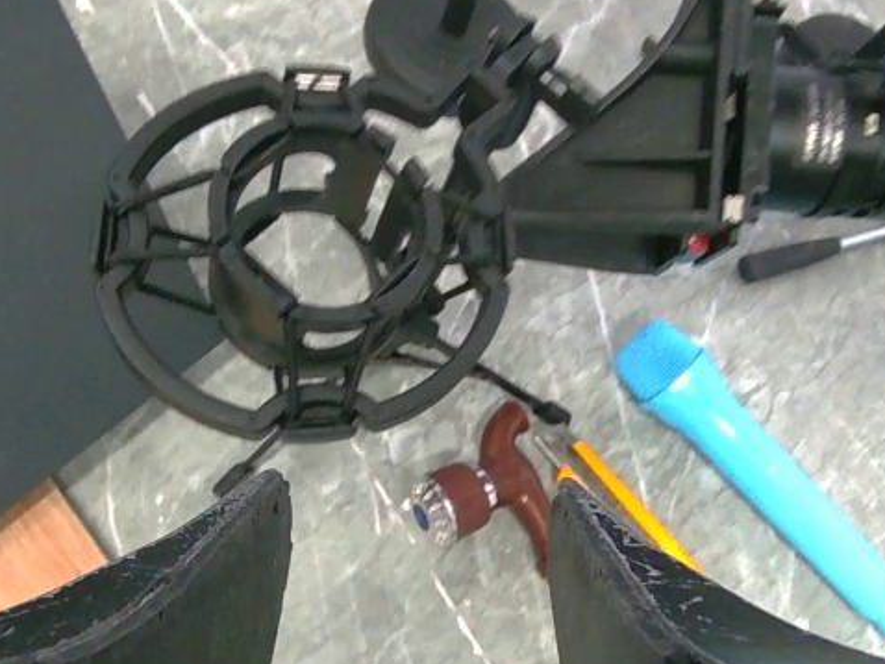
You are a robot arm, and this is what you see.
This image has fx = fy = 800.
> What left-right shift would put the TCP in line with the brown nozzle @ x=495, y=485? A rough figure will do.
28 mm right
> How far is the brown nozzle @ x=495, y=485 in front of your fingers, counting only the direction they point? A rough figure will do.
151 mm
